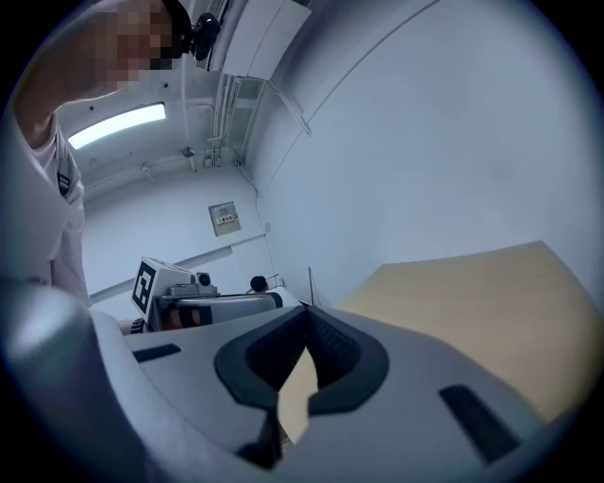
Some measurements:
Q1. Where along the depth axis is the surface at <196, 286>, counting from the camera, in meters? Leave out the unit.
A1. 0.16

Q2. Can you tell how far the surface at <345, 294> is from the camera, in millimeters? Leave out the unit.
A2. 1385

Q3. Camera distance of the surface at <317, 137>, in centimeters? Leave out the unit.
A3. 105

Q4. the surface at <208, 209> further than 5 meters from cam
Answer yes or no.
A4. no

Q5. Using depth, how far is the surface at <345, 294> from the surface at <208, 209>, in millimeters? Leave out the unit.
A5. 2390

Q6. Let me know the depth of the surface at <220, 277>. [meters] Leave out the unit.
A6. 2.11

